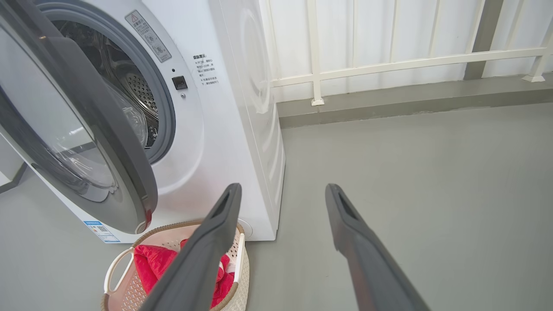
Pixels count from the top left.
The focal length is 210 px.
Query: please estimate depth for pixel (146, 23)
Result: 33.4 centimeters.
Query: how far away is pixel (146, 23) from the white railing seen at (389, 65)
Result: It's about 117.1 centimeters.
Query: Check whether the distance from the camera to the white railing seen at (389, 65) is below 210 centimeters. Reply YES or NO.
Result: YES.
